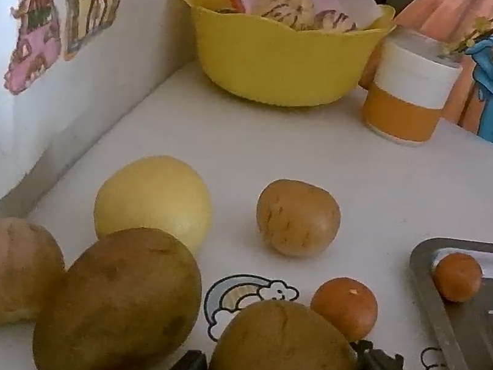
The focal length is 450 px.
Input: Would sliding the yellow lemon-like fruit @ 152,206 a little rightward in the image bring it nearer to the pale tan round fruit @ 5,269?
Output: no
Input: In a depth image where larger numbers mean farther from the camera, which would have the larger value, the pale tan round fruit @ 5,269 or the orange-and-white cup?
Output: the orange-and-white cup
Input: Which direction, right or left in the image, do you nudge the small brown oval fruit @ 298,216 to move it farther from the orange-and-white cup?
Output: left
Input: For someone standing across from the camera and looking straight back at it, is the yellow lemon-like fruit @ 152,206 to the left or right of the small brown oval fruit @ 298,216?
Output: right
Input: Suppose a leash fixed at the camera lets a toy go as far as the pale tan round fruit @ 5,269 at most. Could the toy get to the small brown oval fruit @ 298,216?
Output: no
